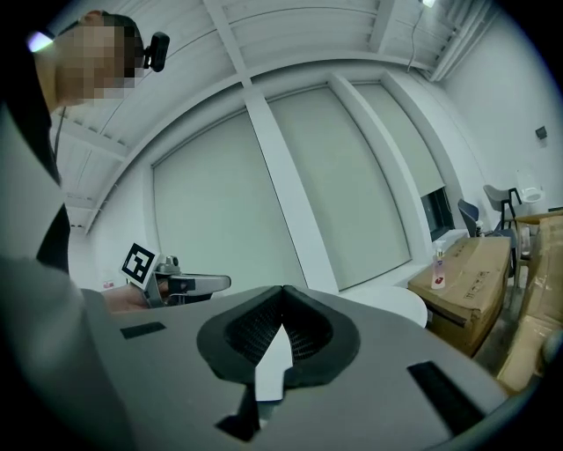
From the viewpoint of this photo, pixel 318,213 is 113.1 cm away.
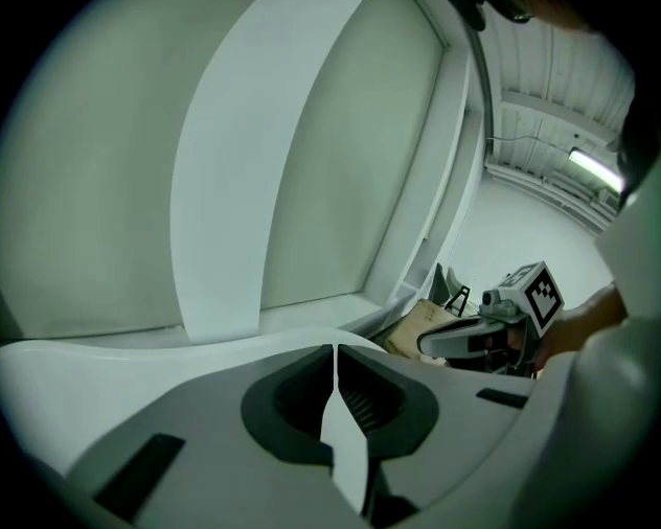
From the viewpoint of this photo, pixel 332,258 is 79.7 cm away.
